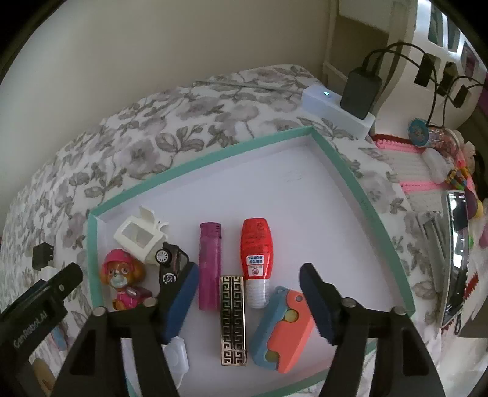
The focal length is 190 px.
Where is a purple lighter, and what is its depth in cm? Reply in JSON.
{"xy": [209, 287], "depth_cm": 14.8}
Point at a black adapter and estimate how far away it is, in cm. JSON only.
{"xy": [363, 84], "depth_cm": 15.6}
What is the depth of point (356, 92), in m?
0.173
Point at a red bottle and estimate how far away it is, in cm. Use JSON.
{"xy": [256, 242], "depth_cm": 15.3}
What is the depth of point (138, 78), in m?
0.290
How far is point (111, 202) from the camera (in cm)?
17.5
